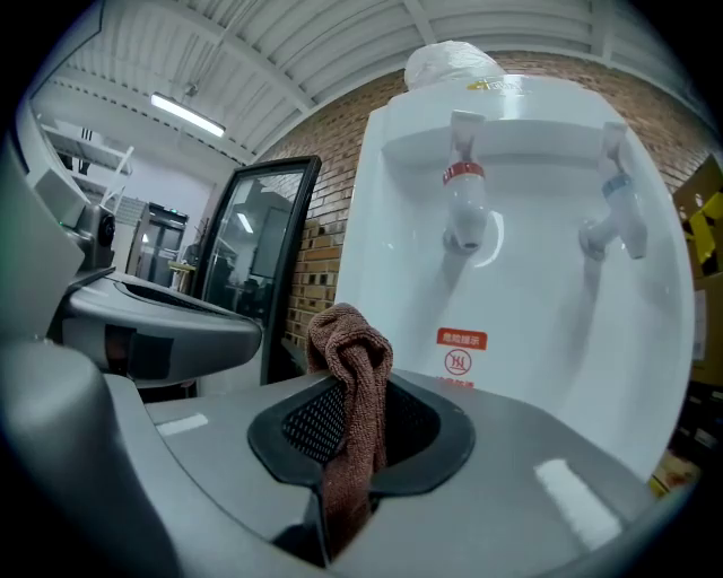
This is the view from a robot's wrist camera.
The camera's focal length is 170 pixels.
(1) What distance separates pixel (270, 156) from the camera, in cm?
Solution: 161.0
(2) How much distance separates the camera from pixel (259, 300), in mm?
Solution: 423
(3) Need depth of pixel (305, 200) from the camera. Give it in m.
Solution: 0.449
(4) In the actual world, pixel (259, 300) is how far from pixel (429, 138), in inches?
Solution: 19.3
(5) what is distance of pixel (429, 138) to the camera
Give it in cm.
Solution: 11.5
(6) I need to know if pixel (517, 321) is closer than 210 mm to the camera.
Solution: yes
